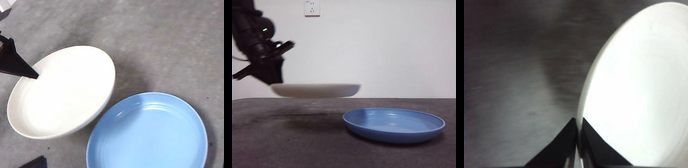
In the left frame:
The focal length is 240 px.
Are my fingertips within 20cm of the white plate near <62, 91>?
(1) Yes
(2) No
(2)

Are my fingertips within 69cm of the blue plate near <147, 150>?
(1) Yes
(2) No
(1)

